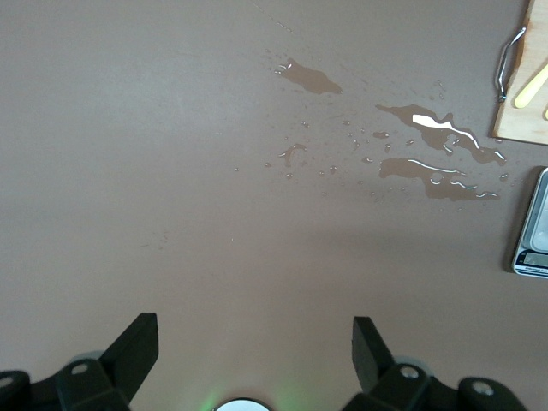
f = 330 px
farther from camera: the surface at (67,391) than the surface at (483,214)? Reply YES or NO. NO
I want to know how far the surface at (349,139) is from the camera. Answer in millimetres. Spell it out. five hundred eighty-seven millimetres
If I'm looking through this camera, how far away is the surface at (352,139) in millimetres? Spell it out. five hundred eighty-seven millimetres
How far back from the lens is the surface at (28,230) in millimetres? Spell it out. six hundred thirty-nine millimetres
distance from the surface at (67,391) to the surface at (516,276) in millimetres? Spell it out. seven hundred fifty-seven millimetres
